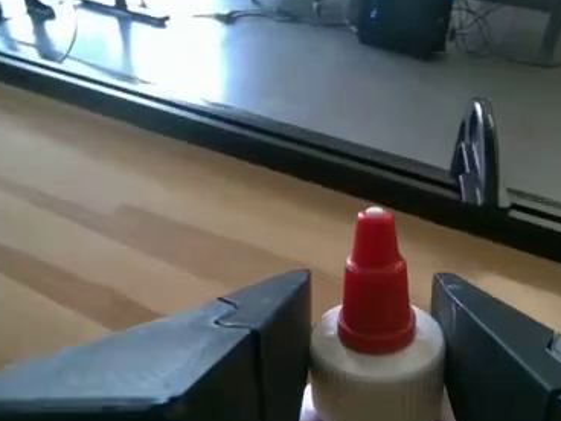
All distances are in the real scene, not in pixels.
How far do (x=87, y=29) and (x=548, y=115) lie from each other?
248.3 centimetres

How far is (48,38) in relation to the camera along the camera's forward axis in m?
2.77

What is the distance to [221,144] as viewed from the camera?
1.108 ft

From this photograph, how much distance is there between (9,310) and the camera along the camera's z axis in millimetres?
239

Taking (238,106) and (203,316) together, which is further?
(238,106)

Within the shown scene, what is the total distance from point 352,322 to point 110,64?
267.9 centimetres

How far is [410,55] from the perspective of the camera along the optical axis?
2.60 metres

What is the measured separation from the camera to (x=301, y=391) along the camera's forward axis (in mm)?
88

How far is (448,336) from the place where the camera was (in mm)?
89

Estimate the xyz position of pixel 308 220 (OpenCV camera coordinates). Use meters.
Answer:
(0.017, 0.006, 0.284)

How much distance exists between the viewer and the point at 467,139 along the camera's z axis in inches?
11.62

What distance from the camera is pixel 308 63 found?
2.54m

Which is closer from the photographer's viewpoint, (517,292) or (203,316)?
(203,316)

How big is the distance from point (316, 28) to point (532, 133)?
148.8 centimetres

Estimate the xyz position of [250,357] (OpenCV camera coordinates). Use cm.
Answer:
(-0.4, 1.9, 6.5)

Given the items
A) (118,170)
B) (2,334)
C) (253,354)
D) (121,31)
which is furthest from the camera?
(121,31)

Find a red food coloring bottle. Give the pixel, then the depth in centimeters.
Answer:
[371, 351], 8.7 centimeters

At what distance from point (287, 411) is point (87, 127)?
33.7cm
